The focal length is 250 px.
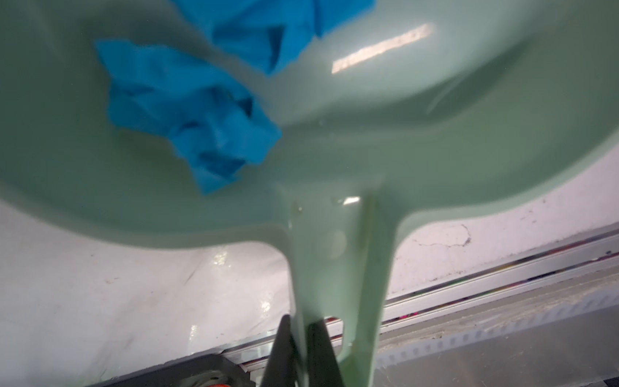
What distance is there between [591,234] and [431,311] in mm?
102

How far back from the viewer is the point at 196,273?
0.379ft

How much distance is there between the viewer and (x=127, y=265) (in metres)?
0.106

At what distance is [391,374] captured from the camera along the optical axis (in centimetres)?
26.2

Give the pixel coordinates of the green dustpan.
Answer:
[414,133]

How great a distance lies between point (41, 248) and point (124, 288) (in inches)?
1.39

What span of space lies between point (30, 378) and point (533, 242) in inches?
12.85

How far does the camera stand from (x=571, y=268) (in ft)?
0.570

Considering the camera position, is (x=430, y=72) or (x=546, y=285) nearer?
(x=430, y=72)

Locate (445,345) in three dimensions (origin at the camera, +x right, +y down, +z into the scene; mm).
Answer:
(122, 128, 227)

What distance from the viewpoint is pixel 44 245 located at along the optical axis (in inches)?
3.67

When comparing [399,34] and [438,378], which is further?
[438,378]

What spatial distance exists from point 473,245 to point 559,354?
11.85 inches

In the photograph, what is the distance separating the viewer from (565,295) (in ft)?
0.623

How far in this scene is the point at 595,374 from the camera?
39.7 cm

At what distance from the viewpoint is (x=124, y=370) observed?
0.181 meters

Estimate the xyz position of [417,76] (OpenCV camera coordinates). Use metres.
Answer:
(0.030, -0.031, 0.070)

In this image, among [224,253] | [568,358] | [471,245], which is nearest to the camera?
[224,253]
